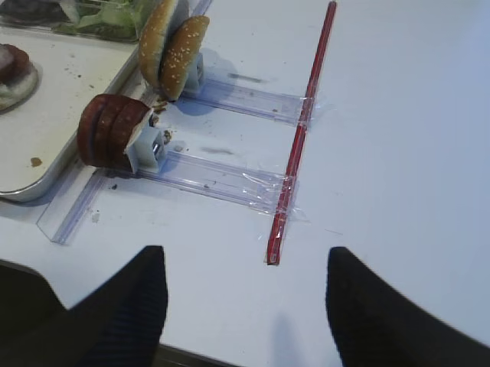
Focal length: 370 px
- I'd like to know the width of the spare meat patties.
A: 5 cm B: 7 cm C: 3 cm
- A
- What's the span of the sesame bun halves along its longest direction?
A: 17 cm B: 8 cm C: 4 cm D: 36 cm
- B
- how wide the sesame bun halves is?
A: 5 cm B: 3 cm
- B
